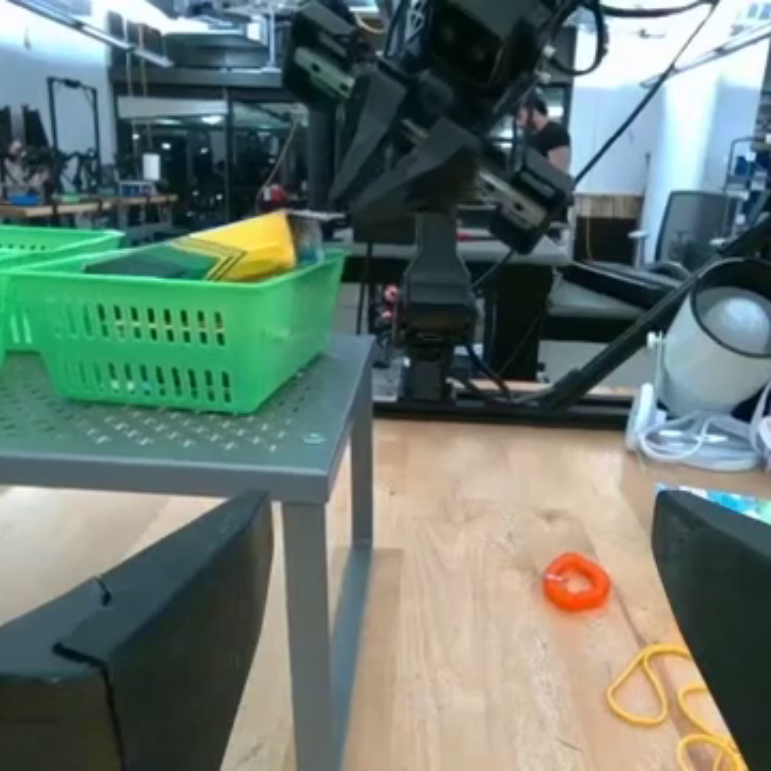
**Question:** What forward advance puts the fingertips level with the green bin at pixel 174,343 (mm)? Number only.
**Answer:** 181

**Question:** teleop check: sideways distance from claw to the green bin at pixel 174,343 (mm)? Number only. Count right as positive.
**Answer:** -105

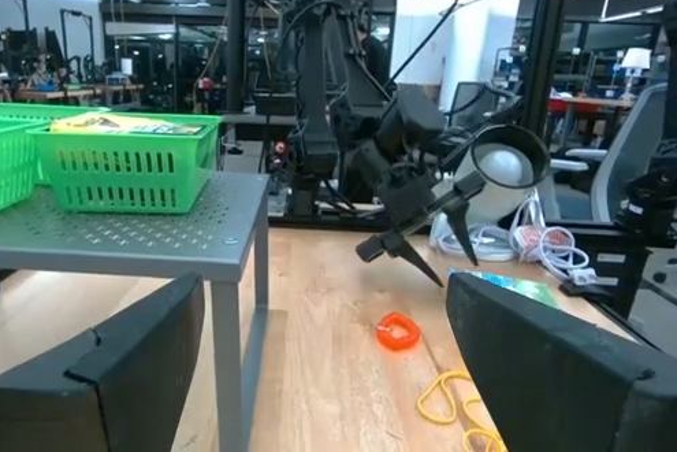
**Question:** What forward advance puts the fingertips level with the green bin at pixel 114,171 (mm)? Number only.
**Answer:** 191

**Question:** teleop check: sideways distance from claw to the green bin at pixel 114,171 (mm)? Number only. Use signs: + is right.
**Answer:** -127

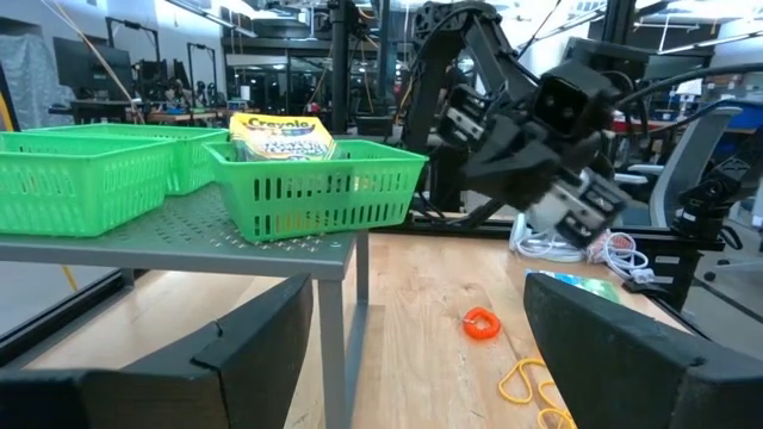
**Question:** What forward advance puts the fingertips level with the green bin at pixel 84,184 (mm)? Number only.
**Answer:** 133

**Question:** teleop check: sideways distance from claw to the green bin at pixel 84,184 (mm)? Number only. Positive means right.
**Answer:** -197

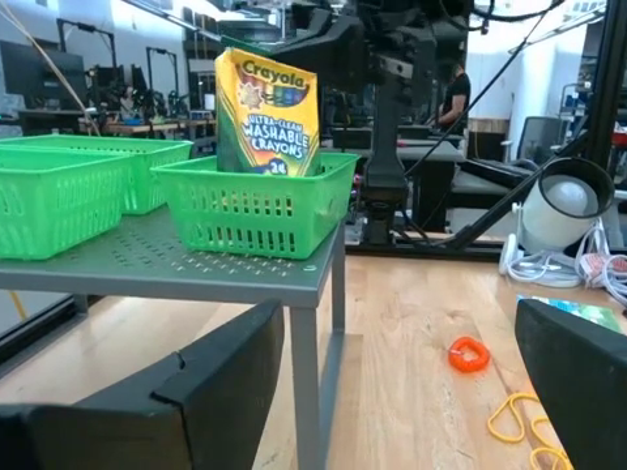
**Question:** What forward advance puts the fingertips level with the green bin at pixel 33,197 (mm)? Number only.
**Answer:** 132

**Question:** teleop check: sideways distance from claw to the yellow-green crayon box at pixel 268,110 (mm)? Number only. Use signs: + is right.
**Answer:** -79

